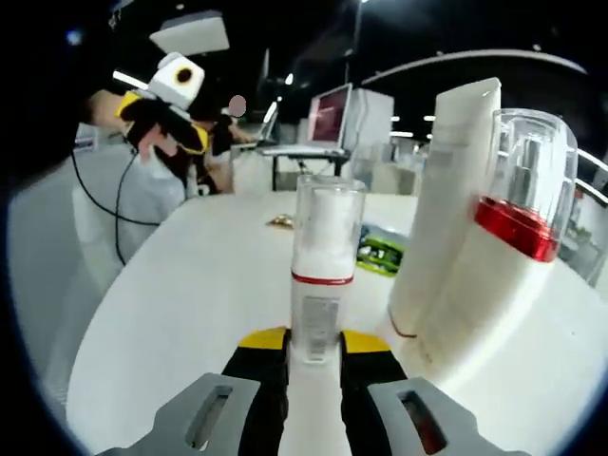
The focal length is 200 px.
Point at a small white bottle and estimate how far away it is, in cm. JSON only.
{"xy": [330, 201], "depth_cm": 7.1}
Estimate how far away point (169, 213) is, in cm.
47.3
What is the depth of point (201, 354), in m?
0.113
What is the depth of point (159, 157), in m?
0.440
